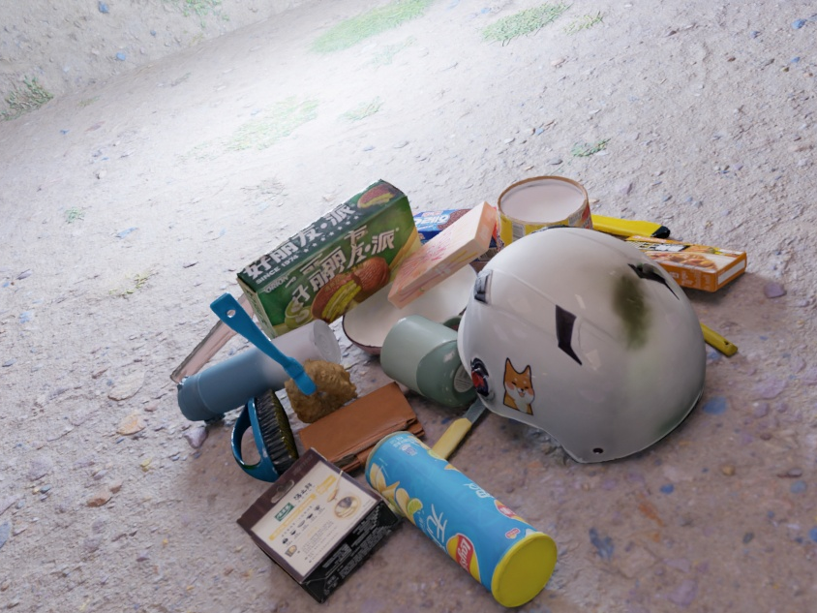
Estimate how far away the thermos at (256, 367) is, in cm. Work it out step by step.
Edges: (179, 407), (335, 336)
Physical size across the view ≈ 21.7 cm
Apparent size = √((335 − 179)² + (407 − 336)²) = 171 px
Focal length ≈ 890 px
Depth = focal length × physical size ÷ apparent size = 890 × 21.7 ÷ 171 = 112.9 cm
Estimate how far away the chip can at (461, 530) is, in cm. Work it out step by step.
Edges: (378, 442), (544, 588)
Physical size across the view ≈ 20.8 cm
Apparent size = √((544 − 378)² + (588 − 442)²) = 221 px
Depth = focal length × physical size ÷ apparent size = 890 × 20.8 ÷ 221 = 83.8 cm
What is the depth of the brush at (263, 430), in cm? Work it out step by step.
Edges: (268, 391), (268, 482)
Physical size across the view ≈ 10.7 cm
Apparent size = 482 − 391 = 91 px
Depth = focal length × physical size ÷ apparent size = 890 × 10.7 ÷ 91 = 104.6 cm
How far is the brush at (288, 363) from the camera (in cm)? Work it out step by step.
Edges: (227, 293), (340, 405)
Physical size across the view ≈ 17.8 cm
Apparent size = √((340 − 227)² + (405 − 293)²) = 159 px
Depth = focal length × physical size ÷ apparent size = 890 × 17.8 ÷ 159 = 99.6 cm
